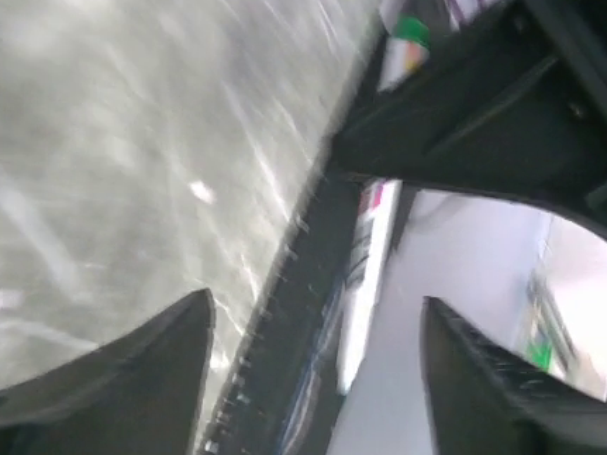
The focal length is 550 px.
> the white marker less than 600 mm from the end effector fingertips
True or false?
true
